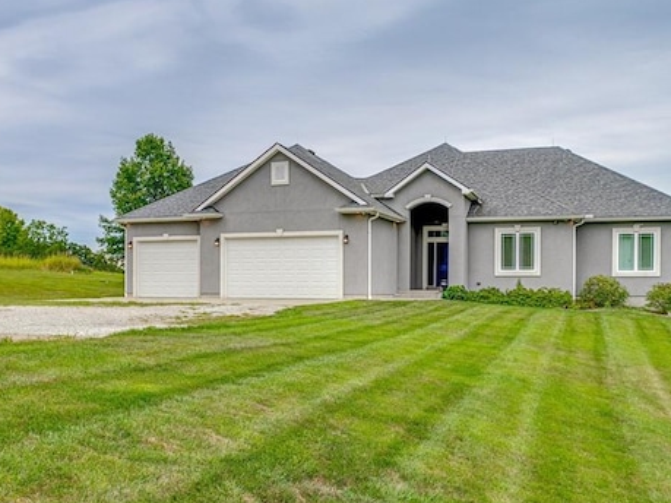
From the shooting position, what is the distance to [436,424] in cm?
609

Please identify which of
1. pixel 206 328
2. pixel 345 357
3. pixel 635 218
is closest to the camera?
pixel 345 357

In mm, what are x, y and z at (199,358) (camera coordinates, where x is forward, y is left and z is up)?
(7559, 1604, -1274)

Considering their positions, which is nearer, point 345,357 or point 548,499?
point 548,499

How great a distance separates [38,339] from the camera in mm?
8632

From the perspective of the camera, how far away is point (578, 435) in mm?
6546

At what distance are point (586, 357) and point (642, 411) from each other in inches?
130

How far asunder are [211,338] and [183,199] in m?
17.5

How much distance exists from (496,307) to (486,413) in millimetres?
12170

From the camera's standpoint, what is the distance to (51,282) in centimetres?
2836

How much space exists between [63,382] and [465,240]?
1848cm

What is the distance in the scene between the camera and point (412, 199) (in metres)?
23.4

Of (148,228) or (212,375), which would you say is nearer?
(212,375)

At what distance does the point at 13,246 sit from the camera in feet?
147

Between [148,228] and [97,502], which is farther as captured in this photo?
[148,228]

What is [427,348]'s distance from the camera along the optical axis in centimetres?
1015

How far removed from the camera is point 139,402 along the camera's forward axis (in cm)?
546

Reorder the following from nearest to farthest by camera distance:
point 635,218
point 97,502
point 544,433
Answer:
1. point 97,502
2. point 544,433
3. point 635,218

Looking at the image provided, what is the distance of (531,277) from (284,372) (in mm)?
16938

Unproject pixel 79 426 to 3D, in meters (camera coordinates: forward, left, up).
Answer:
(4.72, 1.87, -1.28)

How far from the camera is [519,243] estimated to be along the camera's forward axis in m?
22.6

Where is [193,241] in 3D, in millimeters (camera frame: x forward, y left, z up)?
(23737, 5240, 348)

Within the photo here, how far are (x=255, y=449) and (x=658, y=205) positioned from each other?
2146cm
